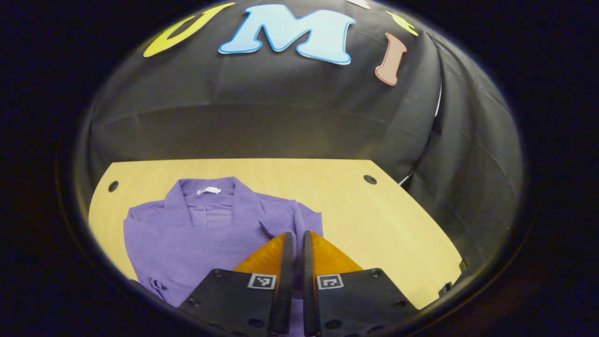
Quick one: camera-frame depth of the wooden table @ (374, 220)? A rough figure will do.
34cm
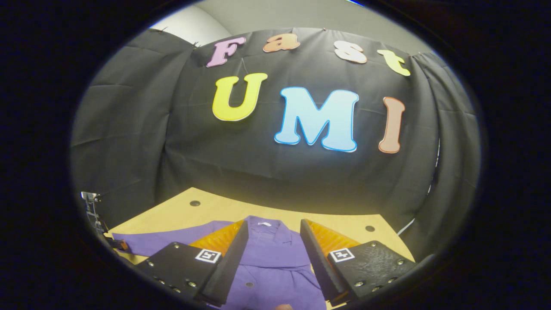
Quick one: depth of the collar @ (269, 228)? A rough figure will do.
46cm
